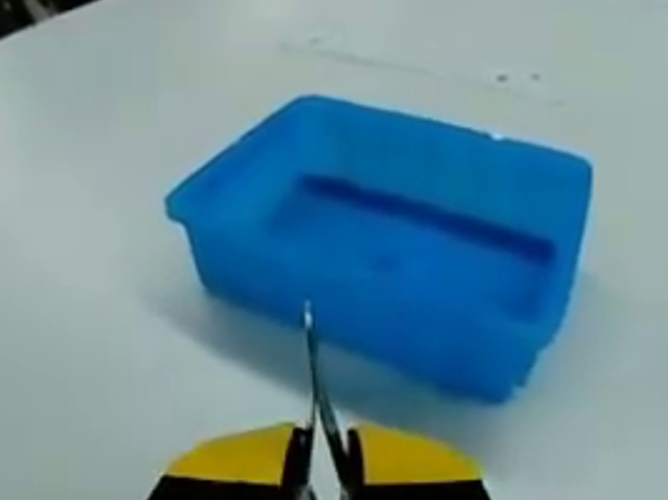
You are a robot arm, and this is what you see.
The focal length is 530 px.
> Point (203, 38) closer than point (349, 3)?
Yes
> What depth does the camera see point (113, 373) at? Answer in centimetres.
Maybe 21.6 centimeters.
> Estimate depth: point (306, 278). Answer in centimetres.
Close to 20.9 centimeters.
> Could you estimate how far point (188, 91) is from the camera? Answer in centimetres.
About 43.1 centimeters.
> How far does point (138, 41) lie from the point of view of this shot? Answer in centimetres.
54.9 centimeters or so.
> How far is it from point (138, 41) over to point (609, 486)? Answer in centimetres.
Just about 60.3 centimeters.
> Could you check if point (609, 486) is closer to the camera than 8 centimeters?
No
